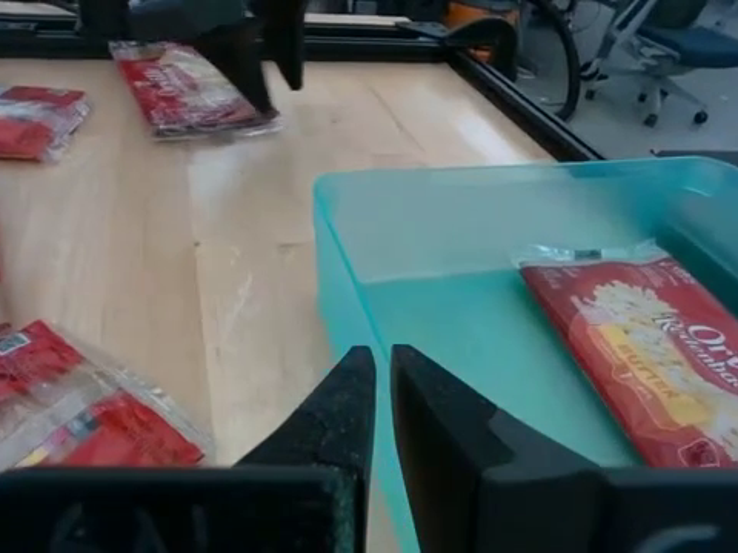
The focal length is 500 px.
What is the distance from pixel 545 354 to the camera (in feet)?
0.838

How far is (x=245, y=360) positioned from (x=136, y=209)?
13.6 cm

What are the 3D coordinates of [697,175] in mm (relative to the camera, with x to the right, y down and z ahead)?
(182, -56, 289)

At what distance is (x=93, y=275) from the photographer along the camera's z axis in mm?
246

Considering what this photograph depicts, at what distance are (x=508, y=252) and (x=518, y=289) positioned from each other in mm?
23

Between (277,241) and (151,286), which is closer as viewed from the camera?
(151,286)

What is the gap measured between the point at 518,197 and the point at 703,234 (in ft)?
0.382

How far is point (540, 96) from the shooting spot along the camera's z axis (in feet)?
9.862

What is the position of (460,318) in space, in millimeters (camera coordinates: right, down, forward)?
(47, 22, 265)

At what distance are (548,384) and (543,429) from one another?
0.026m

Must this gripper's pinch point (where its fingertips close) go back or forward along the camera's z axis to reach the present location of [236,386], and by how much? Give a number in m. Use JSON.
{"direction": "forward", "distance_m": 0.102}

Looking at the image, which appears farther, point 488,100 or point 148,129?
point 488,100

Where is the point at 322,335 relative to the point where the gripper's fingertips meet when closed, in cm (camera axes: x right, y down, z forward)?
(-2.6, 1.0, 13.2)

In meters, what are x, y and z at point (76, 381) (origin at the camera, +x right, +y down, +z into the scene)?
(-0.117, 0.042, 0.189)

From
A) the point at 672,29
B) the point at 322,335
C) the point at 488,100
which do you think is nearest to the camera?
the point at 322,335

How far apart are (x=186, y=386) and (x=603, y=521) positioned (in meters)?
0.197

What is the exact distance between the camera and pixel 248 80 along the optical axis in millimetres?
354

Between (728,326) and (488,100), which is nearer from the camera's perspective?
(728,326)

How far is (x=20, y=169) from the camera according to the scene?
0.305 meters

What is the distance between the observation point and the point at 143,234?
0.910ft

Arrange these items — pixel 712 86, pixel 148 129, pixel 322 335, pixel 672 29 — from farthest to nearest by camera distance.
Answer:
1. pixel 712 86
2. pixel 672 29
3. pixel 148 129
4. pixel 322 335

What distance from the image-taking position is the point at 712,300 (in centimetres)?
28.8

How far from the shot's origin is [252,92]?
361 mm

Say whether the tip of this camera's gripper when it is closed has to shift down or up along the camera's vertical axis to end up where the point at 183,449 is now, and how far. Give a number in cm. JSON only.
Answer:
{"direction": "down", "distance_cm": 4.6}

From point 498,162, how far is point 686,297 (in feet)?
0.585

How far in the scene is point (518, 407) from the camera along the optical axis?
228 millimetres

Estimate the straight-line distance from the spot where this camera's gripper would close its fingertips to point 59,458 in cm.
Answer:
13.0
